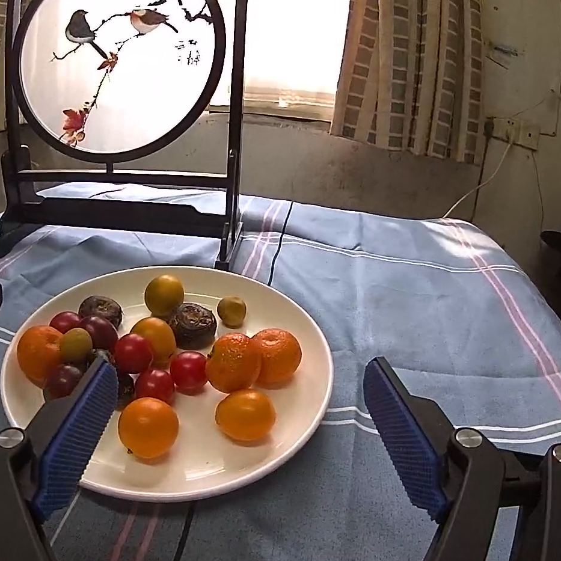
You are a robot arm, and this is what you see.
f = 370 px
Which way the orange fruit at (x=147, y=423) moves to reach the tangerine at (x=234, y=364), left or right in the image: right.
Sliding the white plate at (x=204, y=464) over to the tangerine would move it in the image in this vertical direction: up.
Toward the white plate at (x=204, y=464), the orange fruit at (x=147, y=423) needs a camera-frame move of 3.2 cm to the right, 3.2 cm down and 0.8 cm forward.
